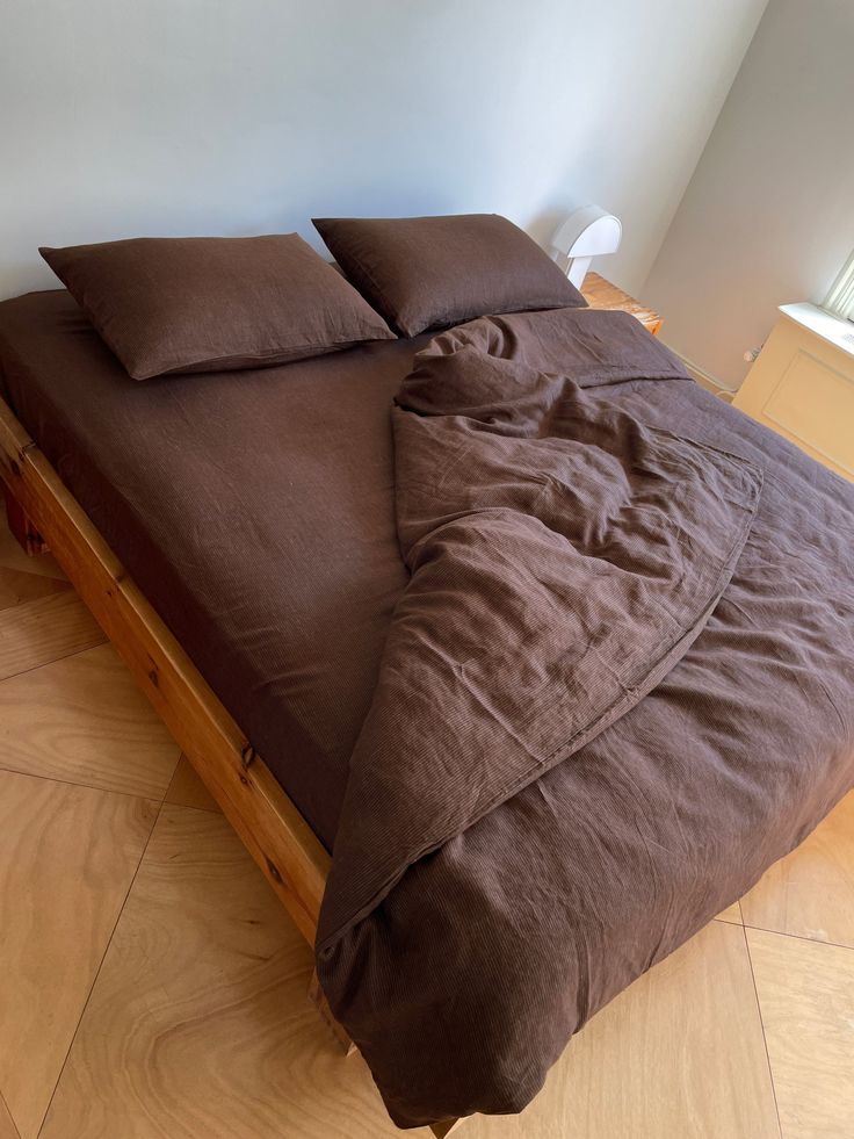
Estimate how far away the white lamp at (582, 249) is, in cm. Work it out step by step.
Opposite edges: (614, 215), (561, 270)
Physical size ~ 25.4 cm
Size in the image = sqrt((614 - 561)**2 + (270 - 215)**2) = 76 px
Focal length ~ 780 px
Depth = focal length * physical size / size in the image = 780 * 25.4 / 76 = 260.7 cm
